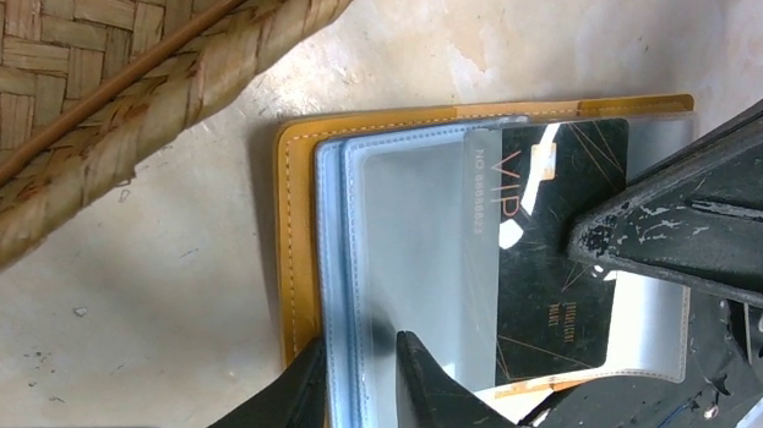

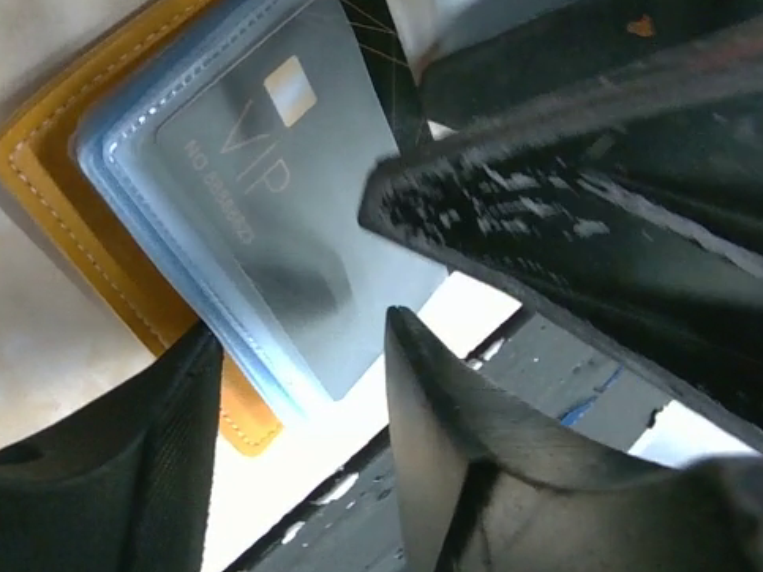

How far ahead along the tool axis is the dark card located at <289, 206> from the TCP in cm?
1.2 centimeters
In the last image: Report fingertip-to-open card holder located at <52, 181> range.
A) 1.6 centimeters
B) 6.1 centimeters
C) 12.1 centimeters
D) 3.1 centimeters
B) 6.1 centimeters
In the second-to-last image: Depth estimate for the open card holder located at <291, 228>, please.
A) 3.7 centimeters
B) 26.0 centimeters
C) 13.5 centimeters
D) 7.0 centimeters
C) 13.5 centimeters
